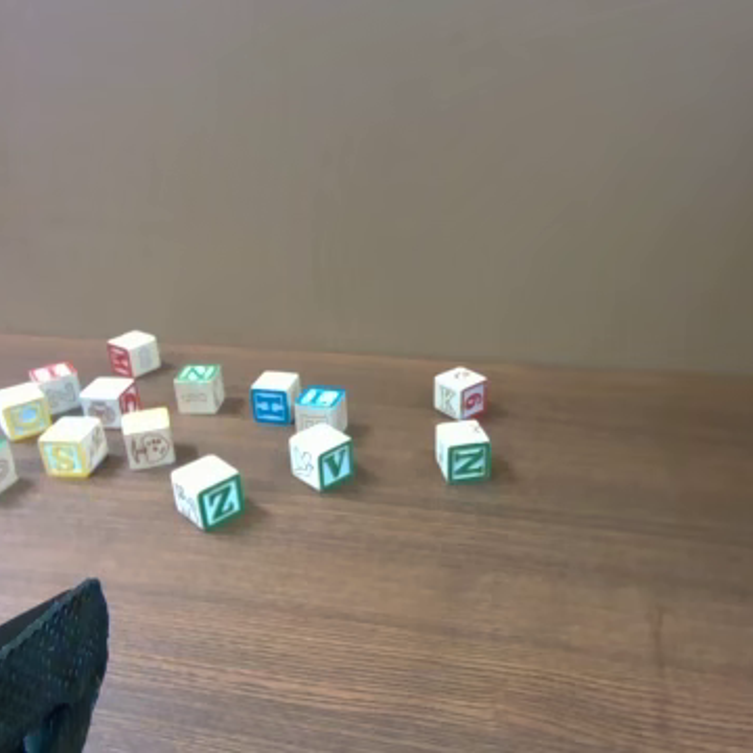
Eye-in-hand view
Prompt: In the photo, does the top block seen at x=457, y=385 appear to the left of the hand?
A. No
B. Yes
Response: A

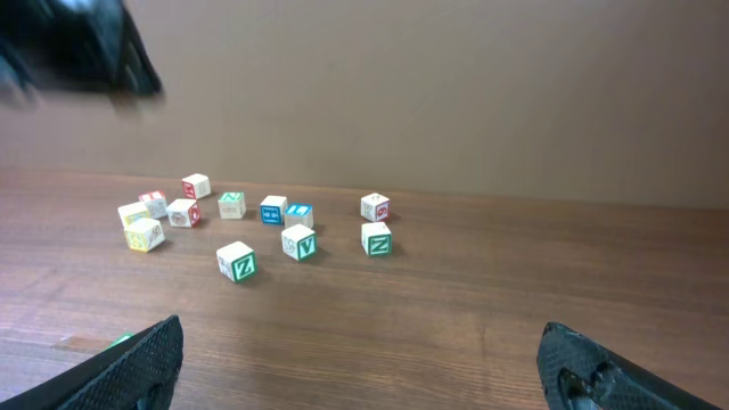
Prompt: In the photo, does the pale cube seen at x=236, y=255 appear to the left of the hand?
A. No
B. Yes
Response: B

